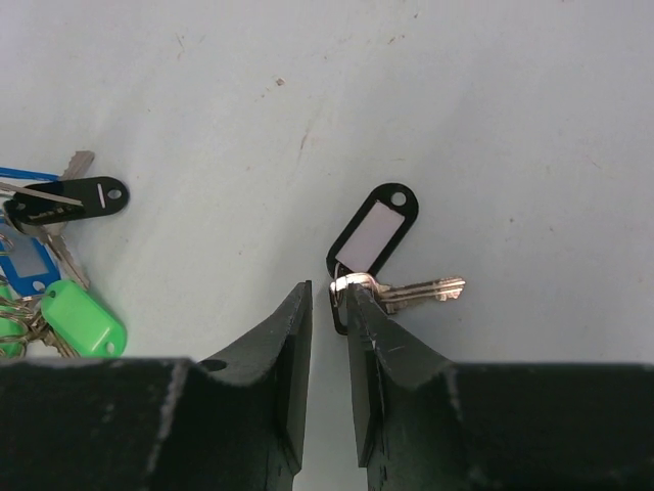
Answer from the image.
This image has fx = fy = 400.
<question>Horizontal direction for moving the black-tagged key @ (103, 196) to the silver key @ (393, 299)? (left/right)</question>
<answer>right</answer>
<question>For the black-tagged key @ (103, 196) to reach the silver key @ (393, 299), which vertical direction in the image does it need to move?</question>
<answer>down</answer>
<question>Which side is the black-tagged key @ (103, 196) on compared to the black tag @ (378, 227) in the image, right or left?</question>
<answer>left</answer>
<question>Would the fingertips overshoot the level of the black-tagged key @ (103, 196) were the gripper moved 15cm forward along its axis? (yes/no)</question>
<answer>yes</answer>
